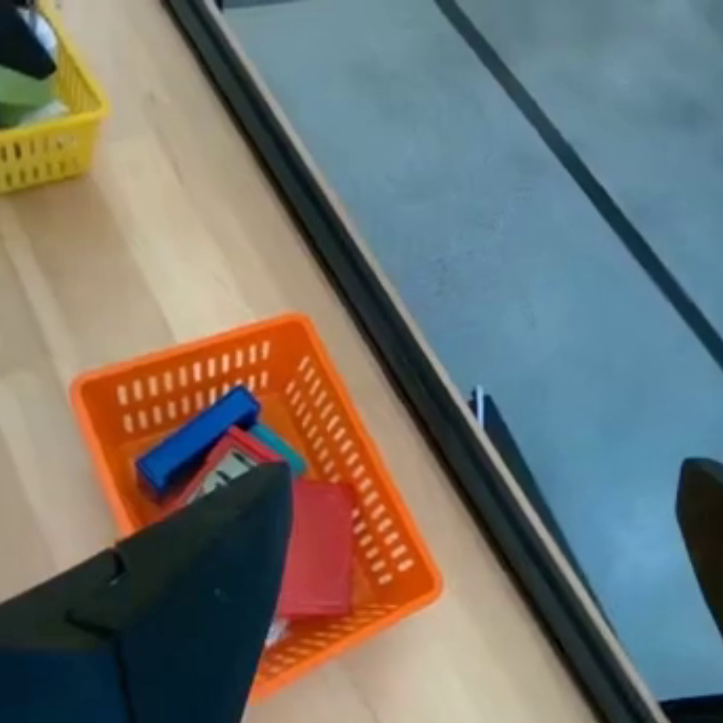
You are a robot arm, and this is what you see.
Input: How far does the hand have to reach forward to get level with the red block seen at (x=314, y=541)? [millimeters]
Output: approx. 171 mm
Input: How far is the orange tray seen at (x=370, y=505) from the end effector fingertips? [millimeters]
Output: approx. 226 mm
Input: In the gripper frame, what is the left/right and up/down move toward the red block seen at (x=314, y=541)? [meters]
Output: left 0.065 m, down 0.127 m
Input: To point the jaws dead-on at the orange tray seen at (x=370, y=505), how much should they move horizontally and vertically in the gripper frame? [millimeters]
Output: left 40 mm, down 119 mm
